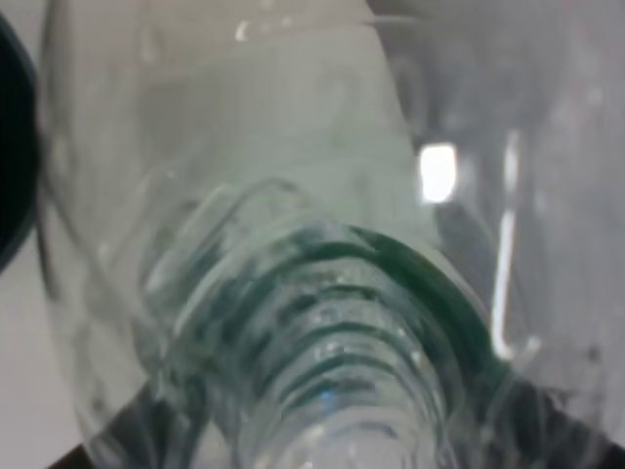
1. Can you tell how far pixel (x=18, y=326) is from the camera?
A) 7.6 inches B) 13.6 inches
A
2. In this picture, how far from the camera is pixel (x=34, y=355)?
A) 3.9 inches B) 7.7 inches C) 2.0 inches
B
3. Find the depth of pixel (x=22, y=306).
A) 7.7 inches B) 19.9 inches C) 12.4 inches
A
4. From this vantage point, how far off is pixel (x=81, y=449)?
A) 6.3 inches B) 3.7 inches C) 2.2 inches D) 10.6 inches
B
